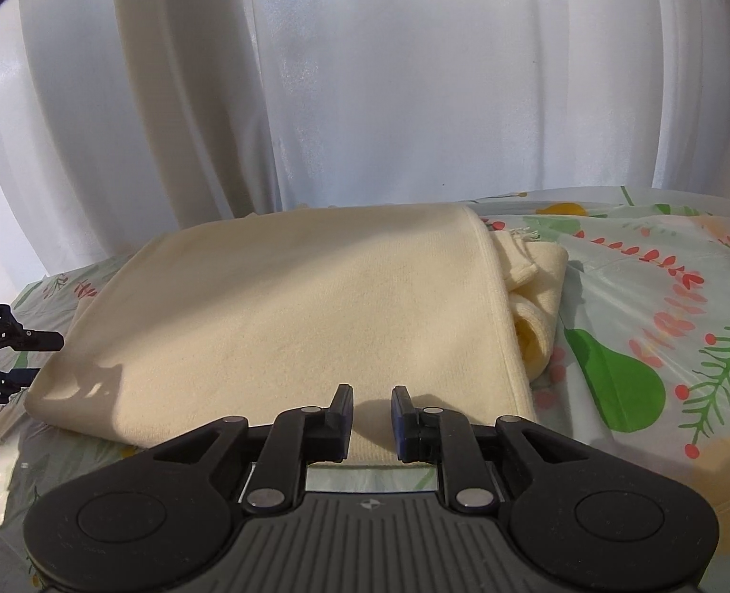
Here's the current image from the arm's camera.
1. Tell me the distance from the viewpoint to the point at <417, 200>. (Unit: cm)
Approximately 44.9 cm.
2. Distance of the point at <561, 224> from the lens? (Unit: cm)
Approximately 29.7 cm.
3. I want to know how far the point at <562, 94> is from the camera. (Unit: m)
Approximately 0.324 m.
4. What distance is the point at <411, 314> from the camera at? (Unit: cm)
Approximately 21.3 cm.
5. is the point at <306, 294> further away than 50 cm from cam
No.
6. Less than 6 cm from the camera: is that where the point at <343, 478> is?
No.
